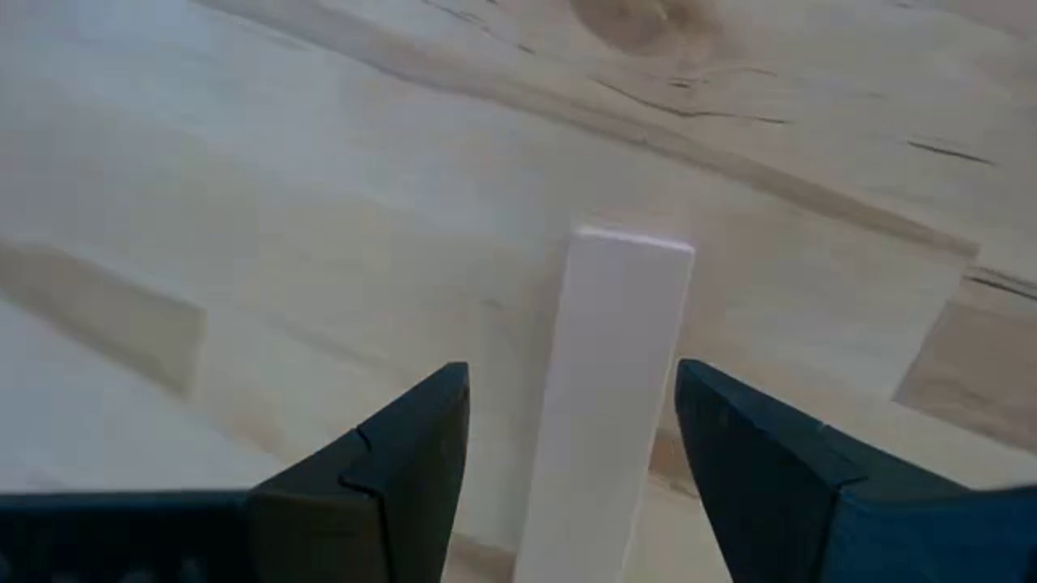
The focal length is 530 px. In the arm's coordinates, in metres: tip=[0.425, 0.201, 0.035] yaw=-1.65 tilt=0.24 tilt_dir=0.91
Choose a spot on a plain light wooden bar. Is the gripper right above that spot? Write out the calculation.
Plain light wooden bar: at (608, 389)
Going straight down, the gripper lands at: (593, 341)
Gap right in the picture: about 0.005 m
Gap up in the picture: about -0.013 m
Picture right, in the arm's axes = (cos(yaw), sin(yaw)) = (cos(-1.65), sin(-1.65)) = (-0.079, -0.997)
Picture up, in the arm's axes = (-sin(yaw), cos(yaw)) = (0.997, -0.079)
Move = gap right * picture right + gap up * picture up = 0.005 * (-0.079, -0.997) + (-0.013) * (0.997, -0.079) = (-0.013, -0.004) m
Target = tip + move = (0.425, 0.201) + (-0.013, -0.004) = (0.412, 0.197) m
Length of the move = sqrt((-0.013)^2 + (-0.004)^2) = 0.014 m
Lined up (within 0.02 m)? 0.014 < 0.02, so yes
